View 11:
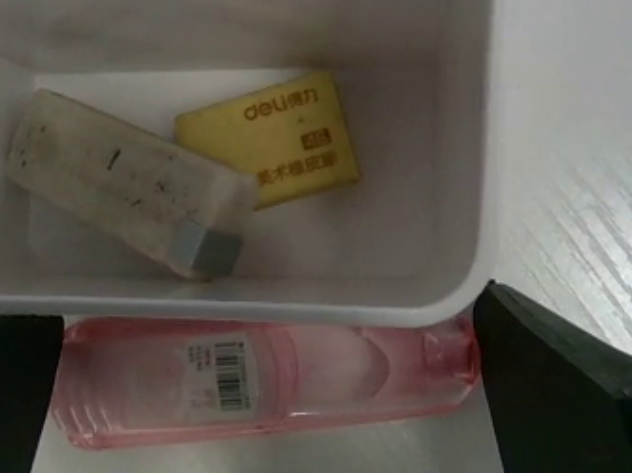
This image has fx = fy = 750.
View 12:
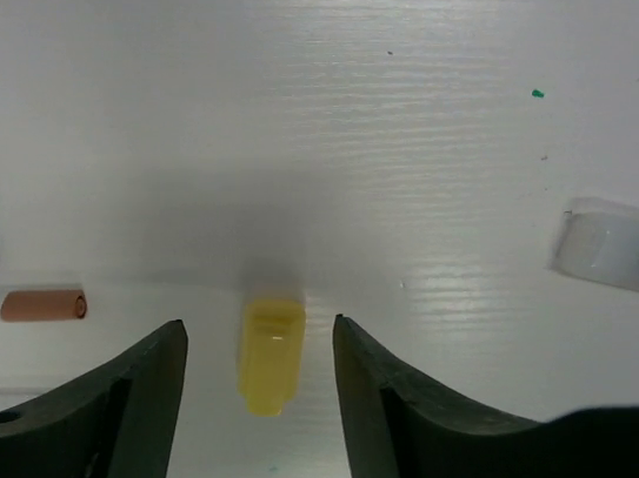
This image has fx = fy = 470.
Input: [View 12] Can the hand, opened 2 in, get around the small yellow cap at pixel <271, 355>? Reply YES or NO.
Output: YES
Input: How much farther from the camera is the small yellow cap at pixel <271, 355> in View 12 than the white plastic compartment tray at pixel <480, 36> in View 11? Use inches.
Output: 3.7 in
